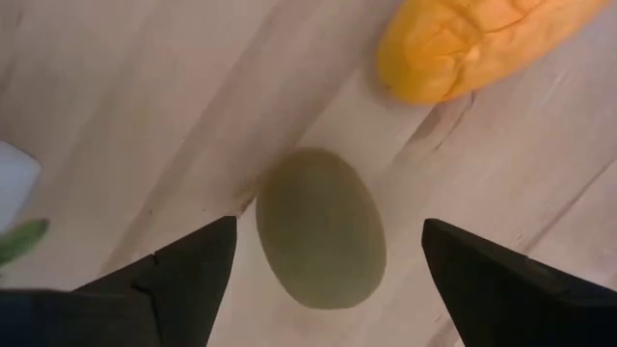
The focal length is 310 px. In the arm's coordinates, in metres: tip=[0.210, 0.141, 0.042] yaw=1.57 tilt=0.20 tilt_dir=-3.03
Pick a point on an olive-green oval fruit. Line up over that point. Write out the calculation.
Olive-green oval fruit: at (320, 228)
Where the gripper would land: (332, 215)
Offset right in the picture ≈ -0.005 m
Offset up in the picture ≈ -0.005 m
Picture right, in the arm's axes = (cos(yaw), sin(yaw)) = (cos(1.57), sin(1.57)) = (0.001, 1.000)
Picture up, in the arm's axes = (-sin(yaw), cos(yaw)) = (-1.000, 0.001)
Move = offset right × picture right + offset up × picture up = -0.005 × (0.001, 1.000) + (-0.005) × (-1.000, 0.001) = (0.005, -0.005) m
Target = tip + move = (0.210, 0.141) + (0.005, -0.005) = (0.215, 0.136) m
Length of the move = √(0.005² + (-0.005)²) = 0.007 m
Lined up to begin with (within 0.02 m)? 0.007 < 0.02, so yes
